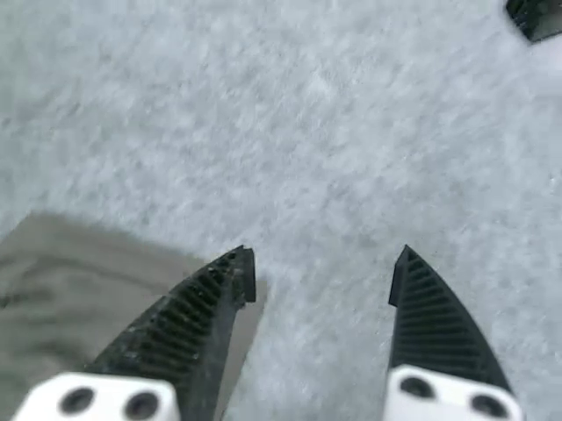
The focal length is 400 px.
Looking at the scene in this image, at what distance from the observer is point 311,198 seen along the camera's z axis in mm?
215

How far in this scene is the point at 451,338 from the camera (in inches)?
3.52

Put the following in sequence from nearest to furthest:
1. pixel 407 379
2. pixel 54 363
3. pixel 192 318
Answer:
1. pixel 407 379
2. pixel 192 318
3. pixel 54 363

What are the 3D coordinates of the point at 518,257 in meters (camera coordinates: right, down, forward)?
(0.151, 0.032, 0.250)

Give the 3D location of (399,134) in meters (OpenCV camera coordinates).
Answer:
(0.070, -0.041, 0.229)

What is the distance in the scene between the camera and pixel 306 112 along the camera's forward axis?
0.215 metres

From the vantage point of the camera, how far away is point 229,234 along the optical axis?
0.204 meters

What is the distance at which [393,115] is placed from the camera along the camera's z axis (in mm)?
228

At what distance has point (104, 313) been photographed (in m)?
0.189

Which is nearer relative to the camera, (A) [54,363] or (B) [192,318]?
(B) [192,318]

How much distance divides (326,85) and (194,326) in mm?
160

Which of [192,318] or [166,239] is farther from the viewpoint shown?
[166,239]

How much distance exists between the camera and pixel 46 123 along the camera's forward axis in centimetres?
18.3

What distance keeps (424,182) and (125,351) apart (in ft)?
0.637

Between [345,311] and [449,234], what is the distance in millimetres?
78

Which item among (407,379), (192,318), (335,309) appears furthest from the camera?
(335,309)

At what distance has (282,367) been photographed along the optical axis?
0.211m

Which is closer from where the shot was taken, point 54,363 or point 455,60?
point 54,363

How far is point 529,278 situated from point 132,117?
9.95 inches

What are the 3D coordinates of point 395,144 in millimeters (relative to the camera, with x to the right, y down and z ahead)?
(68, -35, 228)

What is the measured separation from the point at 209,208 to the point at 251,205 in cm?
2.2

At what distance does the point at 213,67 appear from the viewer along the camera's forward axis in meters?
0.202

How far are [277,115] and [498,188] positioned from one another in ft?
0.476
